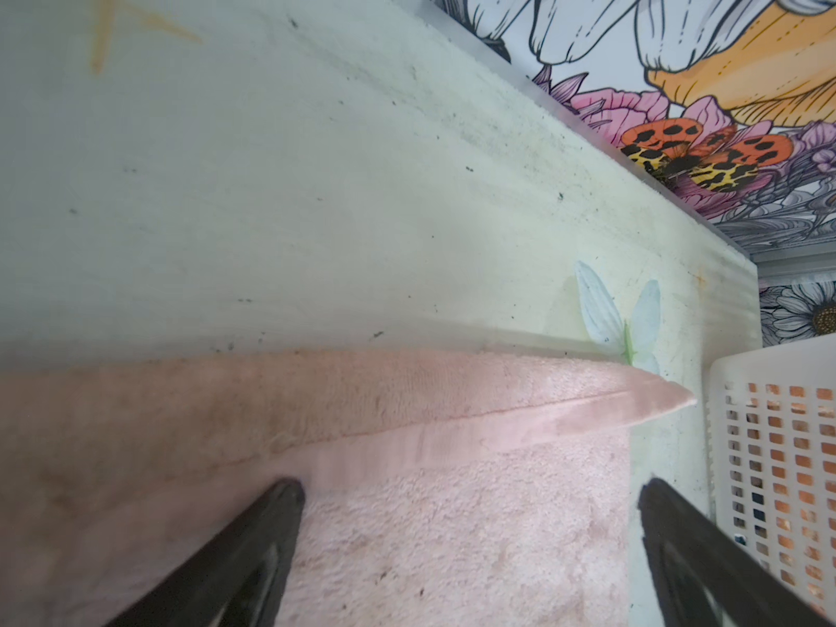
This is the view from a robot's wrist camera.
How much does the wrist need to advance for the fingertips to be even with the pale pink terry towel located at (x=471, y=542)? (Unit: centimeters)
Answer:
2.1 cm
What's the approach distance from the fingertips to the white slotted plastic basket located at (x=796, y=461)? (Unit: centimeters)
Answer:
10.1 cm
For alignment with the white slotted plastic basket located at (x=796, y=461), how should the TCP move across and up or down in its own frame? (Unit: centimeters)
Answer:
21.9 cm to the right, 10.7 cm down
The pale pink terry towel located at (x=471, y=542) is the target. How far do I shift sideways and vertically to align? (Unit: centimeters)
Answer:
0.1 cm to the right, 5.0 cm down
